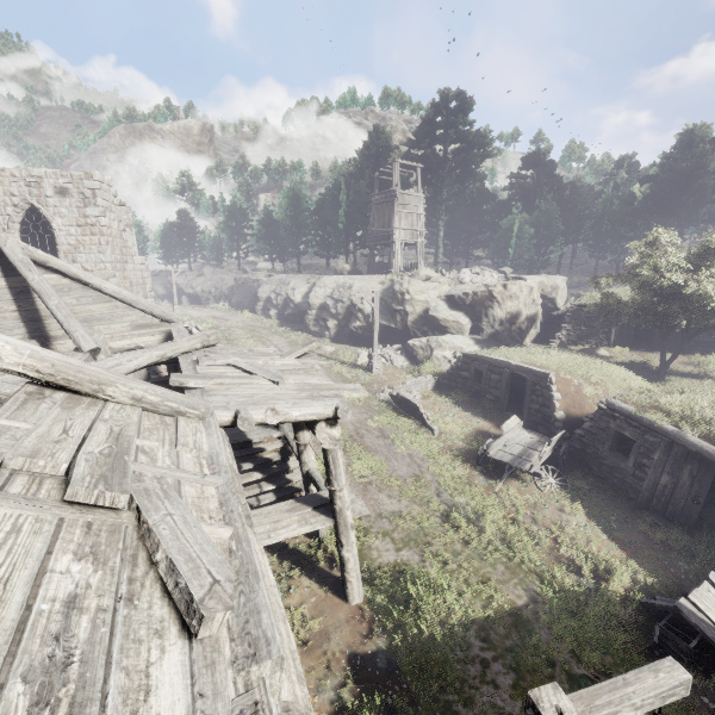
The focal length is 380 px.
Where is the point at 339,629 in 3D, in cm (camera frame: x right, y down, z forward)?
(-39, 583, 816)

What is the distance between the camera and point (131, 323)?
13274mm

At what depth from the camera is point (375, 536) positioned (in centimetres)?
1050

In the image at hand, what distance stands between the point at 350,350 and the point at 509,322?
10.4 metres

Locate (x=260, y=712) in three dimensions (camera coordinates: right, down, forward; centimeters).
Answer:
(-55, 202, 217)

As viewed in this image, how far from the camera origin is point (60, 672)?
1.97 m

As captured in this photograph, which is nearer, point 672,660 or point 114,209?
point 672,660

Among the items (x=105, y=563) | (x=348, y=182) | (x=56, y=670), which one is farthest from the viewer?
(x=348, y=182)

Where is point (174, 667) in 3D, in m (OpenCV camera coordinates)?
(-1.08, 1.84, 2.26)

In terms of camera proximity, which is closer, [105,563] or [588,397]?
[105,563]

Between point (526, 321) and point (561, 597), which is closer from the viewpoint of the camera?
point (561, 597)

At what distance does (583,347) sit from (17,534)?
1108 inches

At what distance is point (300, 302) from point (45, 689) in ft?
111

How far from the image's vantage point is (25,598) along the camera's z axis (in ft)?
7.33

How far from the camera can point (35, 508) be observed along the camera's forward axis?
2868 millimetres

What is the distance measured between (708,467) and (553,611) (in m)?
6.58

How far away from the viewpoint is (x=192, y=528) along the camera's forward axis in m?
3.27

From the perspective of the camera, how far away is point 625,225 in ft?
110

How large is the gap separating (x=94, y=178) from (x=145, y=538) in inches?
809

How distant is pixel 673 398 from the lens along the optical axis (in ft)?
40.7

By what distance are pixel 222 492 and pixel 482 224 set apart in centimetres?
4513

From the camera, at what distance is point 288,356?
10.1m

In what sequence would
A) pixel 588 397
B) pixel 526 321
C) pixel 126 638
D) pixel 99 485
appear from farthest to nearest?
pixel 526 321 → pixel 588 397 → pixel 99 485 → pixel 126 638
